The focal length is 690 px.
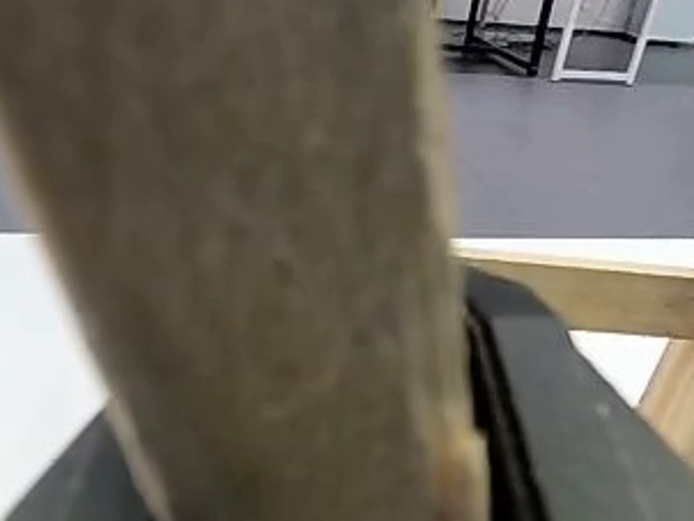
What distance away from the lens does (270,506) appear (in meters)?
0.057

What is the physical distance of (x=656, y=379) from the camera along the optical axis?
0.795 feet

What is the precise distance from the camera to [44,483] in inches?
2.47

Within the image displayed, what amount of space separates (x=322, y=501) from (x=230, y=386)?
0.042 ft

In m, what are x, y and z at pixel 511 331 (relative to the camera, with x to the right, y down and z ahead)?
(0.016, 0.007, 0.071)

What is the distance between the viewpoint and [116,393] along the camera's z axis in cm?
5.5

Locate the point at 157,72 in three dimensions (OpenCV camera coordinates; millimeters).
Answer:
(-13, -13, 46)

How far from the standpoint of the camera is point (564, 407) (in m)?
0.064

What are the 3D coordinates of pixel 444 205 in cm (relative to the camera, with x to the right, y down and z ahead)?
(0.7, -0.4, 5.3)

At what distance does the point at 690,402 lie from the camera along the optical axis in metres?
0.228

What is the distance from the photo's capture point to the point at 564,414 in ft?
0.209

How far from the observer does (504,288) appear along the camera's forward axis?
0.255 feet

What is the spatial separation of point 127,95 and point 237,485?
0.032m

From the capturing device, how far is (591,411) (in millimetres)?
64
